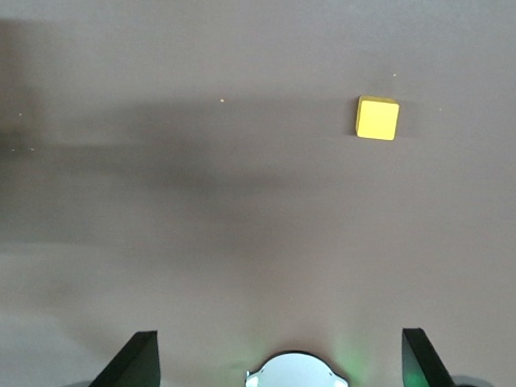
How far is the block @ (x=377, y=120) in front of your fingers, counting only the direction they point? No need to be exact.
Approximately 401 millimeters.
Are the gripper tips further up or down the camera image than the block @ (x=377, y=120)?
Down.
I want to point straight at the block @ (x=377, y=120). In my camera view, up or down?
Up.
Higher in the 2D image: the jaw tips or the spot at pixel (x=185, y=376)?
The jaw tips.
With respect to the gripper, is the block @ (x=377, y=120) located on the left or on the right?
Right.
